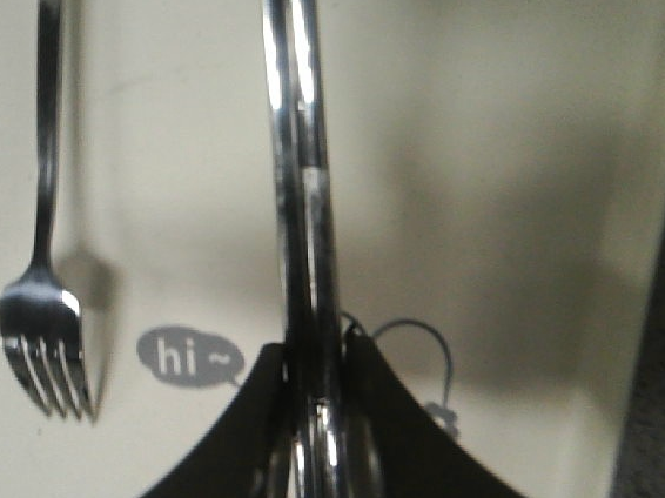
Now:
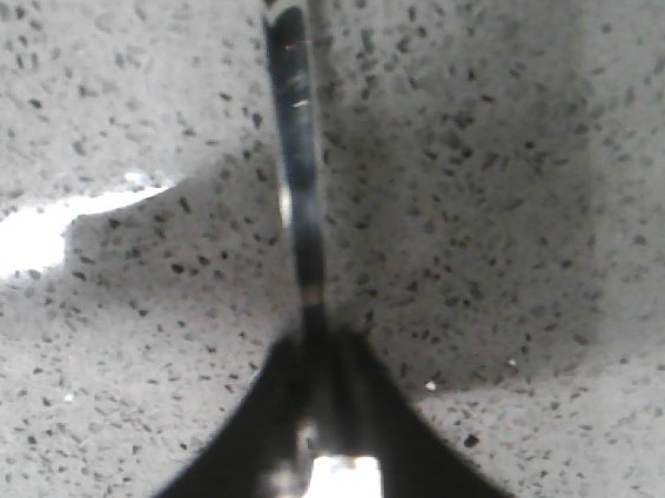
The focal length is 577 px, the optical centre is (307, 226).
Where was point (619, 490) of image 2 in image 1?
out of view
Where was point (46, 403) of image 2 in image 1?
out of view
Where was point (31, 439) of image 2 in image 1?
out of view
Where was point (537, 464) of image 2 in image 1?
out of view
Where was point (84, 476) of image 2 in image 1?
out of view
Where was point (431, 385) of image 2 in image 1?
out of view
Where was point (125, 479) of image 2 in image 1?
out of view
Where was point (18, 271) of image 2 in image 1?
out of view
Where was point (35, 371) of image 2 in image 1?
out of view
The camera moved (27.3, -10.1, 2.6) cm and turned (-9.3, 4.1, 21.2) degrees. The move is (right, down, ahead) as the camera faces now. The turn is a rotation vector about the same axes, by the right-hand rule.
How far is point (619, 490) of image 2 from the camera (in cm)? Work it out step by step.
Same point in image 1: out of view, so can't triangulate
Depth by eye ≈ 13.6 cm
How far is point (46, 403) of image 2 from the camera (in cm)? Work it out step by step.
Same point in image 1: out of view, so can't triangulate
Depth by eye ≈ 12.4 cm
